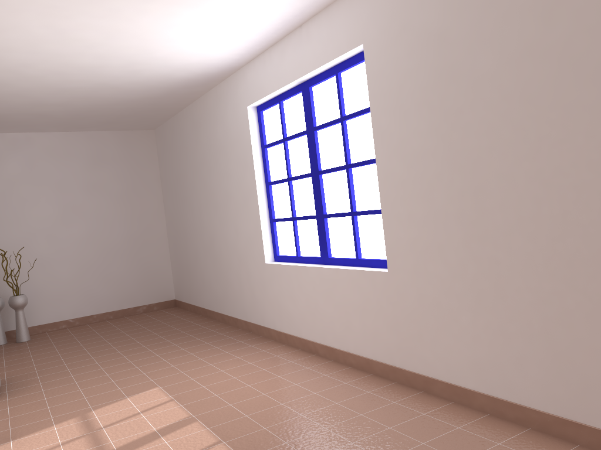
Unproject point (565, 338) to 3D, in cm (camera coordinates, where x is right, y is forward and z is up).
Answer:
(116, 229, -50)

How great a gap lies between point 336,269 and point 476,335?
1.28 m

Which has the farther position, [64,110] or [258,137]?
[64,110]

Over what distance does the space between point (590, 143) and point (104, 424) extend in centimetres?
301

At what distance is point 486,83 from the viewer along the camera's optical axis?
2.49m

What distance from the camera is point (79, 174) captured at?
22.2 feet

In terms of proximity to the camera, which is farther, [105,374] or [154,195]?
[154,195]

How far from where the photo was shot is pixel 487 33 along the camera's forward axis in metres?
2.45

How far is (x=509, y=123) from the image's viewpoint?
2.40 metres

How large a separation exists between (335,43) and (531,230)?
1850mm

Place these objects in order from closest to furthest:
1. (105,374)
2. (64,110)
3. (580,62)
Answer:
1. (580,62)
2. (105,374)
3. (64,110)

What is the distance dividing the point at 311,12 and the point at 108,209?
14.6ft

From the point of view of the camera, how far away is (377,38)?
3.11 meters

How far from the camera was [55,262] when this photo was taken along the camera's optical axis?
259 inches

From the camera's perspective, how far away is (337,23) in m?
3.42

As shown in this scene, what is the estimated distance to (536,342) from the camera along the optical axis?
2413 millimetres

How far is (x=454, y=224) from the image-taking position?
2759mm

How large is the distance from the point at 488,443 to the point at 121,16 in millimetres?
3178

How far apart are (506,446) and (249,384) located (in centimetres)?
180

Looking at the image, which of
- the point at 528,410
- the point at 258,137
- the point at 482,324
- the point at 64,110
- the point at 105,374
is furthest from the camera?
the point at 64,110

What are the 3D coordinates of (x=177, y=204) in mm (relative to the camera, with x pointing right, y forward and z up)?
(-1599, 6769, 271)

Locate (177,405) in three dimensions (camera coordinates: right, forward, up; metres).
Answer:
(-0.79, 3.34, -1.16)

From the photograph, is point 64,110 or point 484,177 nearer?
point 484,177
